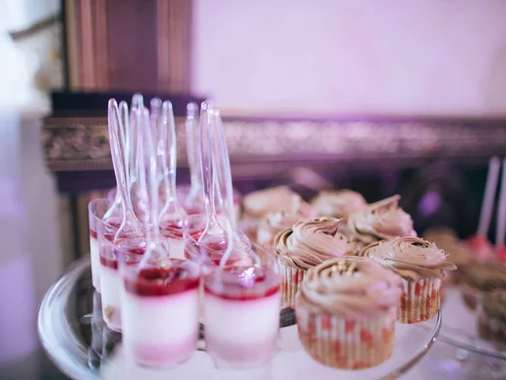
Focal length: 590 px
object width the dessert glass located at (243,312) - 4 centimeters.
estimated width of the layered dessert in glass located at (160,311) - 4 centimeters.
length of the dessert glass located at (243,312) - 7 centimeters.
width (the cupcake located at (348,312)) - 7 centimeters.
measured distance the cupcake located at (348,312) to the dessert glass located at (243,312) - 6 centimeters.
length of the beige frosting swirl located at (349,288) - 6 centimeters.
